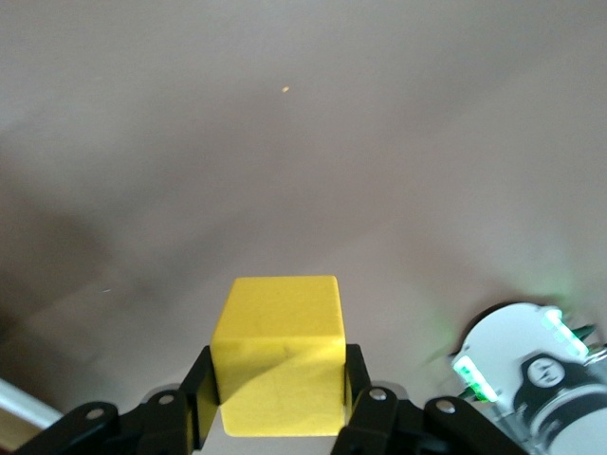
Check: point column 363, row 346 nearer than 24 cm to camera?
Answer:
No
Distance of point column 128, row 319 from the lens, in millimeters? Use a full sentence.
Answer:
The camera sees point column 128, row 319 at a depth of 456 mm.
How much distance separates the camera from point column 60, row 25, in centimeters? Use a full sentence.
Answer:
In camera coordinates, point column 60, row 25 has a depth of 30.2 cm.
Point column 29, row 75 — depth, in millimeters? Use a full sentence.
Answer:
Measured from the camera, point column 29, row 75 is 315 mm away.
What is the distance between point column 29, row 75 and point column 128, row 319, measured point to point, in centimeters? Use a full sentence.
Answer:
Point column 29, row 75 and point column 128, row 319 are 28.5 cm apart.
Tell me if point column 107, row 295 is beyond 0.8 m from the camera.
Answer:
No
